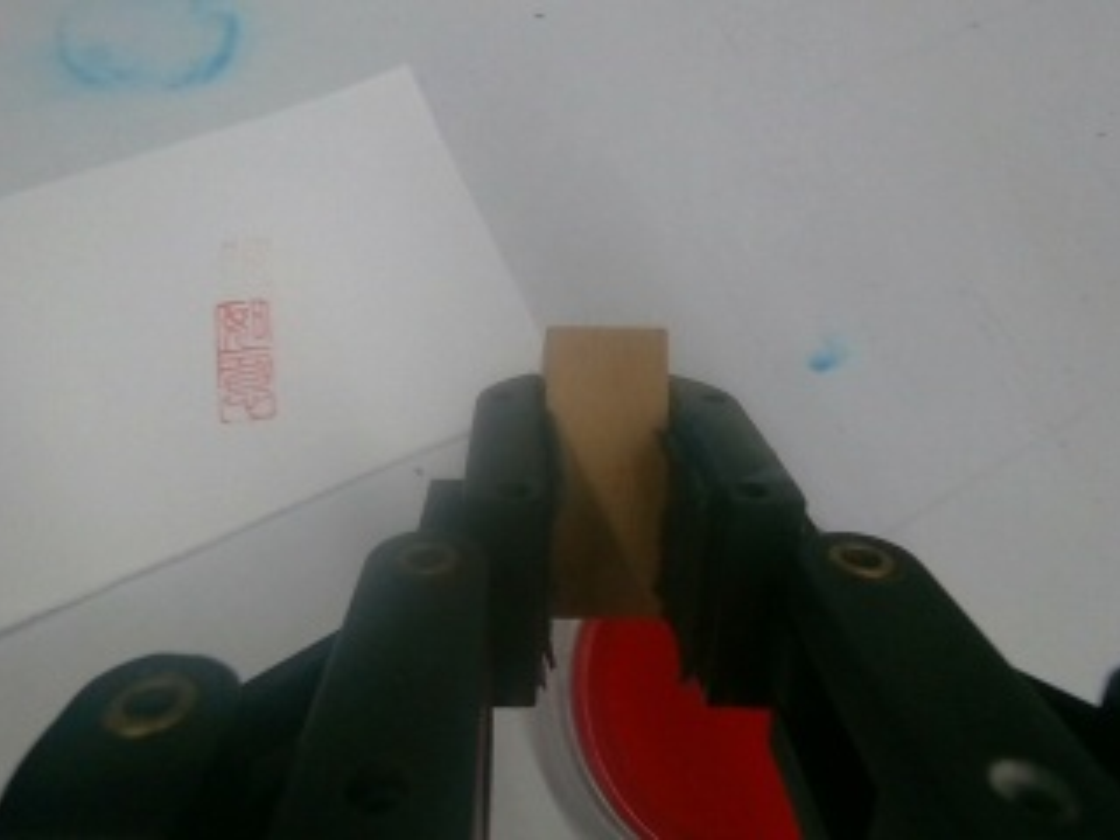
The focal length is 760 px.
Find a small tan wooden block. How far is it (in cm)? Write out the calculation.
Position in the image: (603, 362)
Edges: (605, 330), (605, 614)
Span in pixels = 614 - 330 = 284 px
Real span ≈ 3.6 cm
Distance from the camera = focal length * real span / span in pixels = 760 * 3.6 / 284 = 9.6 cm
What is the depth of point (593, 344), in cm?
9.8
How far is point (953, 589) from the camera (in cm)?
18.6
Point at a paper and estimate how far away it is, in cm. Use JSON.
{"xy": [190, 330], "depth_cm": 18.6}
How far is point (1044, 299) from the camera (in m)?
0.216
